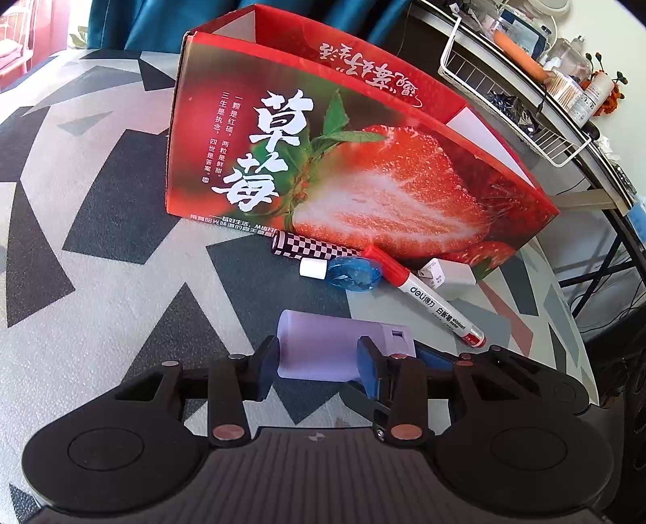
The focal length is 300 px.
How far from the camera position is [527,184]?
0.178m

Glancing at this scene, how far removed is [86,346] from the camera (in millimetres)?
126

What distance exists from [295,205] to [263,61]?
0.097 meters

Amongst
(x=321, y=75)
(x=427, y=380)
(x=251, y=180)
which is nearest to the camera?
(x=427, y=380)

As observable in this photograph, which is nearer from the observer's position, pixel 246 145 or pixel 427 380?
pixel 427 380

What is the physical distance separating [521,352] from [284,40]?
0.442 m

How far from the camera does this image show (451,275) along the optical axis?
230 millimetres

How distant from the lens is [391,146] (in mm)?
158

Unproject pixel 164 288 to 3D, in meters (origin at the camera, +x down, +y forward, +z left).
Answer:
(0.009, 0.165, 0.092)

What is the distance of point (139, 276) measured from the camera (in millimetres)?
161

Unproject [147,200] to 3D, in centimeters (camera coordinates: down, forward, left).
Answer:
(-5.3, 19.3, 12.5)

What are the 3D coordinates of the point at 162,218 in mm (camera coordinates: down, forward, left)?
(-38, 191, 109)

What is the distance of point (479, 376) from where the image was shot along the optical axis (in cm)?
8.3

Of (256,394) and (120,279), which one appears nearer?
(256,394)

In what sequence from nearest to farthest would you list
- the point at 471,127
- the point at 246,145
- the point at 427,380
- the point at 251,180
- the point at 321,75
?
the point at 427,380
the point at 321,75
the point at 246,145
the point at 251,180
the point at 471,127

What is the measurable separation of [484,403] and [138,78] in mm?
452

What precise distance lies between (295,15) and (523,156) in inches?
41.52

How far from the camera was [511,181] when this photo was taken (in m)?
0.175

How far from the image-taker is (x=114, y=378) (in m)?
0.125

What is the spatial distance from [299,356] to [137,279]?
0.355ft

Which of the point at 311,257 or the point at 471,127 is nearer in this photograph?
the point at 311,257

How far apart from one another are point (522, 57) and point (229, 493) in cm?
65.0

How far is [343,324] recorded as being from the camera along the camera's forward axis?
0.528ft
